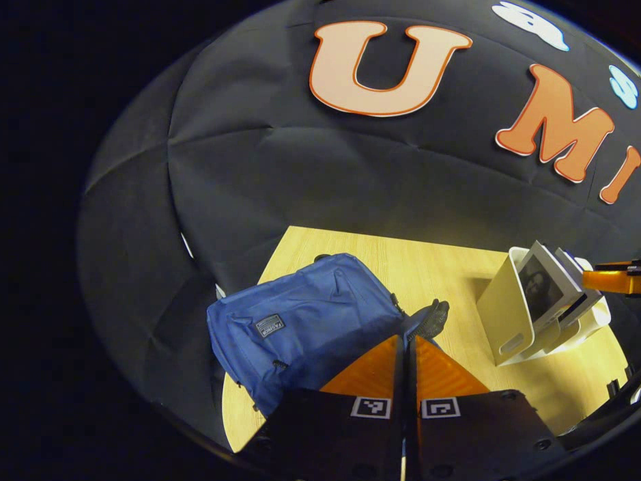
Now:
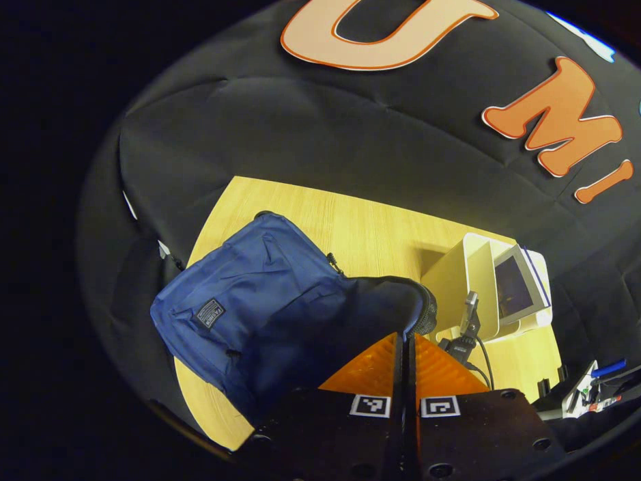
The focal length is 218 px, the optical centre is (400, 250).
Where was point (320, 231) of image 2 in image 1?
[376, 270]
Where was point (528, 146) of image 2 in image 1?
[543, 159]
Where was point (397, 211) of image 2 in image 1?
[445, 246]
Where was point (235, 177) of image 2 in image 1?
[290, 227]
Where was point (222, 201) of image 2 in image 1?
[279, 250]
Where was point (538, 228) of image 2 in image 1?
[579, 240]
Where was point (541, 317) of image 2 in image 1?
[598, 316]
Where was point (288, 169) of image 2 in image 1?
[339, 215]
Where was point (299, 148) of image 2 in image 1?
[347, 195]
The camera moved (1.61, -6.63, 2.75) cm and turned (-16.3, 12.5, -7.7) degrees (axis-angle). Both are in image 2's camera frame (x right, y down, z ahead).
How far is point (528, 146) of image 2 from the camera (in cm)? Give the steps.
Match in image 1: (543, 159)
Lens distortion: too large to triangulate
Depth by eye ≈ 39.0 cm
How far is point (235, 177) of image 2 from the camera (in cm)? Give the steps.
Match in image 1: (290, 227)
Lens distortion: too large to triangulate
Depth by eye ≈ 43.9 cm
